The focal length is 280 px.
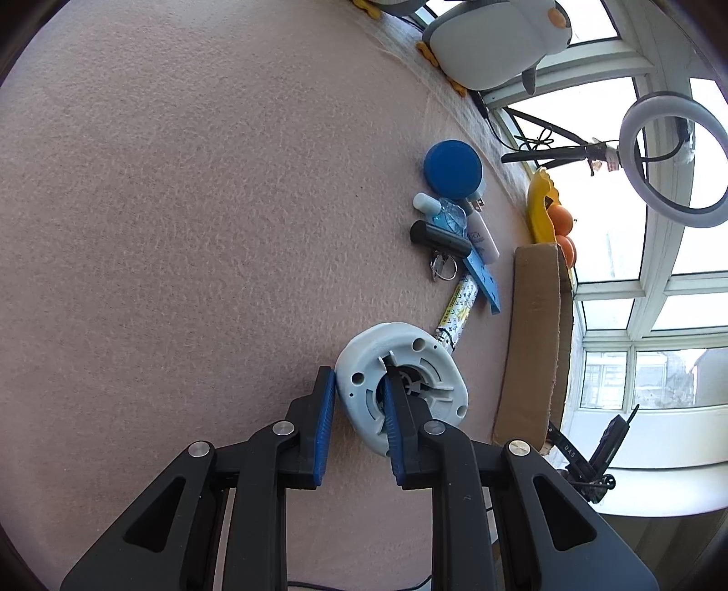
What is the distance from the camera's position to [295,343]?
125mm

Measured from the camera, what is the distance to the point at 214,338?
0.329 ft

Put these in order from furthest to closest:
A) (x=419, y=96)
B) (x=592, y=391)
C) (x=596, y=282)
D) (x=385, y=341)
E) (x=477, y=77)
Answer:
(x=592, y=391) > (x=596, y=282) > (x=477, y=77) > (x=419, y=96) > (x=385, y=341)

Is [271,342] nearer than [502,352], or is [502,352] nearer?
[271,342]

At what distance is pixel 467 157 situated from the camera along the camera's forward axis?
7.41 inches

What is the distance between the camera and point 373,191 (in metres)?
0.162

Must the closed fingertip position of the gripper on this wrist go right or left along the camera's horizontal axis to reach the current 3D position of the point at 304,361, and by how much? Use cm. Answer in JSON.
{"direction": "left", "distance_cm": 2.5}

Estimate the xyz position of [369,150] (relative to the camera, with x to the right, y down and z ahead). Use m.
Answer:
(0.007, -0.098, 0.161)

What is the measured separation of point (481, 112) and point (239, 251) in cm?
42.6

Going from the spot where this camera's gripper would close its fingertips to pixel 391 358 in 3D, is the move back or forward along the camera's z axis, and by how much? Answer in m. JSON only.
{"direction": "back", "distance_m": 0.021}

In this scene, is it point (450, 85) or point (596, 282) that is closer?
point (450, 85)

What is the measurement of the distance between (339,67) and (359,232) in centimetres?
13.1

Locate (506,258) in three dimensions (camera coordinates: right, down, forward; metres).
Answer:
(0.182, -0.054, 0.308)

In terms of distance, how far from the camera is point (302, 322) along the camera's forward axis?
0.419 ft

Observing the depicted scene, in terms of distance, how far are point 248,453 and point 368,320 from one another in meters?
0.102

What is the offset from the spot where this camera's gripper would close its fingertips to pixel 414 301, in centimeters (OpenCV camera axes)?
(3.7, -3.6, 5.1)

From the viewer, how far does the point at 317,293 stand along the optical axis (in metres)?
0.134

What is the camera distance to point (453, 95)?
27.2cm

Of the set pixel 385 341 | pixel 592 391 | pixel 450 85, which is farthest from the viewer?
pixel 592 391

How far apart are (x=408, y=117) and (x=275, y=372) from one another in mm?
215

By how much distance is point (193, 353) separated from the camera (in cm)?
9.4

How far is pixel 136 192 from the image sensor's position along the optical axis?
7.8 centimetres

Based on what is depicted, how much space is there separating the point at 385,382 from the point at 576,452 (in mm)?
349

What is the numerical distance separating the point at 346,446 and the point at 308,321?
0.239 ft

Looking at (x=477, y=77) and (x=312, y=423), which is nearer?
(x=312, y=423)

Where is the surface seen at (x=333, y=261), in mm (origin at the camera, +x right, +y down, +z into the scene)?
(-13, -21, 141)

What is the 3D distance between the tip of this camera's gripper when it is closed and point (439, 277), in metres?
0.101
